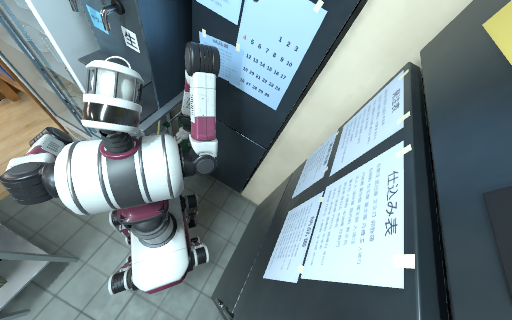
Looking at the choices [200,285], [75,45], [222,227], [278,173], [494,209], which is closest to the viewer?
[494,209]

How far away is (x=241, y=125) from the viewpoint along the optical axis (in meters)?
1.045

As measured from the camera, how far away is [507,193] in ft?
0.560

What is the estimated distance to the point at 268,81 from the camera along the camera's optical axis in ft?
2.531

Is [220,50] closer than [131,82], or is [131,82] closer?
[131,82]

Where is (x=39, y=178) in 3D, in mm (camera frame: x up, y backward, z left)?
(-51, -519, 598)

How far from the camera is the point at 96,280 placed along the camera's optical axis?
1276mm

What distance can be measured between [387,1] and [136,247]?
4.539 ft

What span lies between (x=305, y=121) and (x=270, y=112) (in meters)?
0.170

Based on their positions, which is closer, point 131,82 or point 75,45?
point 131,82

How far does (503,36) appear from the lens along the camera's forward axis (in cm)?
27.1

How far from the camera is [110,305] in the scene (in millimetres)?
1237

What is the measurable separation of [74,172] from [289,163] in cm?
96.0

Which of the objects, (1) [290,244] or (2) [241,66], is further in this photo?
(2) [241,66]

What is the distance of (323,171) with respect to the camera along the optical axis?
2.092 ft

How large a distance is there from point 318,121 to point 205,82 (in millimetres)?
517

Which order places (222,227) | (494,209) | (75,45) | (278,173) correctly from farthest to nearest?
(222,227) → (278,173) → (75,45) → (494,209)

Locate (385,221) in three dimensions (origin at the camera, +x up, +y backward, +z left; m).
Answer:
(-0.092, -0.282, -0.194)

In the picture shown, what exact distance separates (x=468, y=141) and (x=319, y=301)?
31.7 cm

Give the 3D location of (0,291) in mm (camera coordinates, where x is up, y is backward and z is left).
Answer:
(-658, -942, 1279)

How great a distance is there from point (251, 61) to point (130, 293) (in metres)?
1.649

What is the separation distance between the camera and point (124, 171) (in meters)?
0.537

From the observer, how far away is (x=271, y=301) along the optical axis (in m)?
0.473
